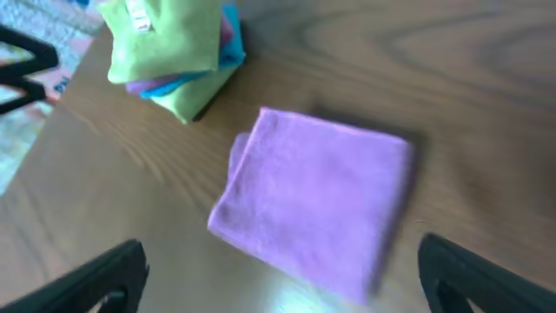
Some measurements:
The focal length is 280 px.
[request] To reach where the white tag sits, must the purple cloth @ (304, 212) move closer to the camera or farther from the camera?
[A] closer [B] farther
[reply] B
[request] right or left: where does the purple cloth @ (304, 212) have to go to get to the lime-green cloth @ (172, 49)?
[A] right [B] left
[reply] B
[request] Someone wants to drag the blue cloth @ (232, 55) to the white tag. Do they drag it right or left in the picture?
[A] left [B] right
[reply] A
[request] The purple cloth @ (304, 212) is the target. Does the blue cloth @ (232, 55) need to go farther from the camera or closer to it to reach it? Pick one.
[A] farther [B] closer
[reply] B
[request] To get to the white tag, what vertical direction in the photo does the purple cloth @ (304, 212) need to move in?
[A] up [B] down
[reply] A
